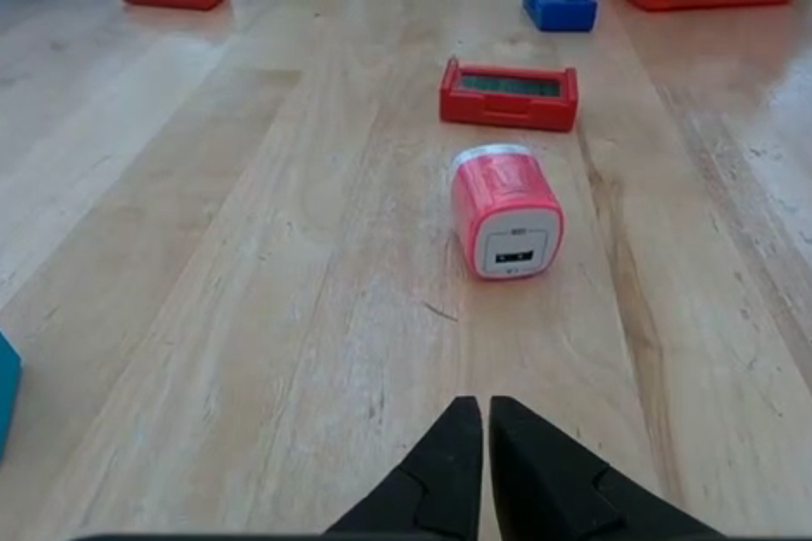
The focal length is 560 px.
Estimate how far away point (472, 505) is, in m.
0.066
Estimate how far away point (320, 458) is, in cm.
13.4
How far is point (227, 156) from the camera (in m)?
0.234
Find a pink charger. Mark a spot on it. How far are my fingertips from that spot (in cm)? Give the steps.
Where the fingertips would meet: at (479, 415), depth ≈ 11.0 cm
Pink charger: at (510, 218), depth ≈ 16.4 cm
Ahead = object depth − fingertip depth = 16.4 − 11.0 = 5.4 cm
Right of the fingertips ≈ 1.4 cm
Down from the fingertips ≈ -4.8 cm
Straight-line distance = √(ahead² + right² + down²) = √(5.4² + 1.4² + (-4.8)²) = 7.4 cm
